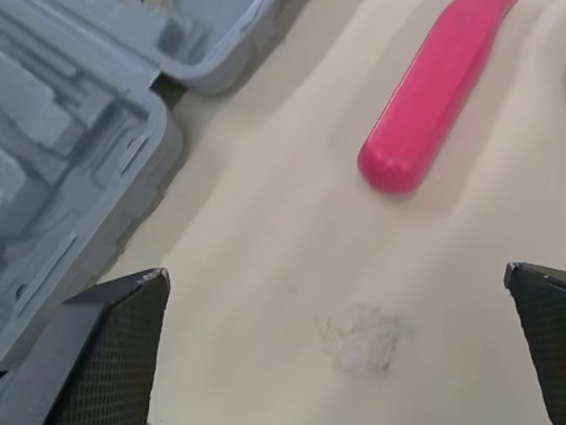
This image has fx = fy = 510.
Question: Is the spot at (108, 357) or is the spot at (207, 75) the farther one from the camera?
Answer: the spot at (207, 75)

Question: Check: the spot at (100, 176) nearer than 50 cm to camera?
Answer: yes

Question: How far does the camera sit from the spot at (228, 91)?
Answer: 20.0 cm

